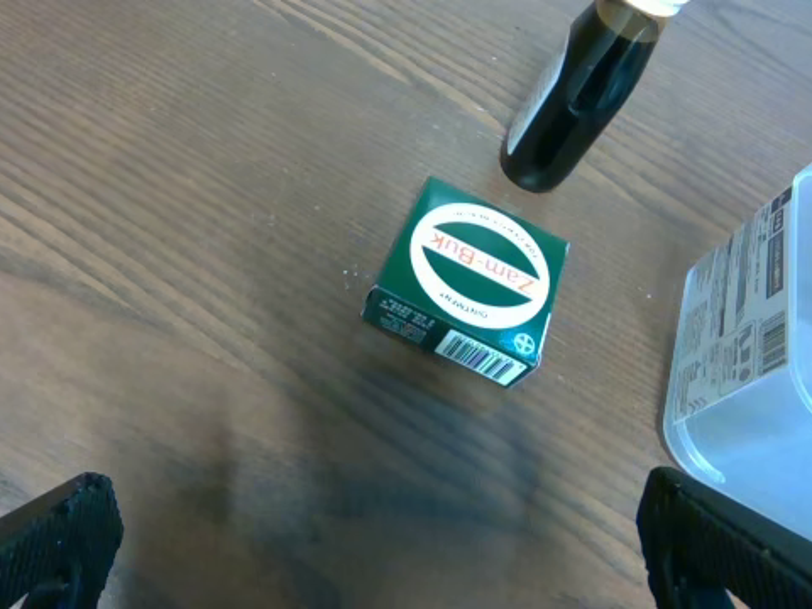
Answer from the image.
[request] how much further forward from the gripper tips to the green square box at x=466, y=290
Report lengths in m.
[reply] 0.112 m
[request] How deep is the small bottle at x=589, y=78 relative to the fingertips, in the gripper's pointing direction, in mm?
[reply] 163 mm
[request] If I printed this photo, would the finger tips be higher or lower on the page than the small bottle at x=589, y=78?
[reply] lower
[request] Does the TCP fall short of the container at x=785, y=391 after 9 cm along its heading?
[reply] no
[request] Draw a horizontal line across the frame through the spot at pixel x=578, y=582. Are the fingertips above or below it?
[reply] above
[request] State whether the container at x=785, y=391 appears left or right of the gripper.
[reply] right
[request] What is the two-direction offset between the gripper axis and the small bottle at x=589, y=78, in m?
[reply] 0.089 m right, then 0.058 m up
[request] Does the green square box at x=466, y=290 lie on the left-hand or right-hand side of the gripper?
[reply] right
